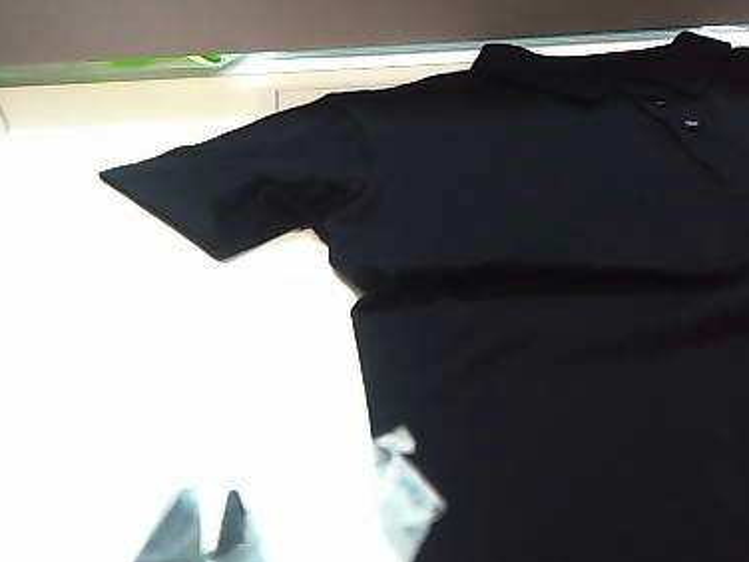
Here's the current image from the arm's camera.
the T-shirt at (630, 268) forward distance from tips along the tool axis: 11 in.
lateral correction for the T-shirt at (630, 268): Right.
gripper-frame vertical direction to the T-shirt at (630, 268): Down.
